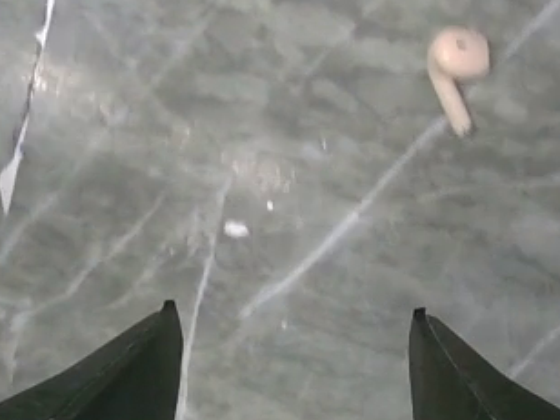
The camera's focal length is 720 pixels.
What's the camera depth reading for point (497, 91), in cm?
Approx. 22 centimeters.

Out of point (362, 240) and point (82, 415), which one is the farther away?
Point (362, 240).

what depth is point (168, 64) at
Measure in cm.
Approx. 24 centimeters.

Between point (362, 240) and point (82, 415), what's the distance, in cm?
Approx. 16 centimeters.

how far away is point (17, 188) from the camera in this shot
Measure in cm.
Approx. 27 centimeters.

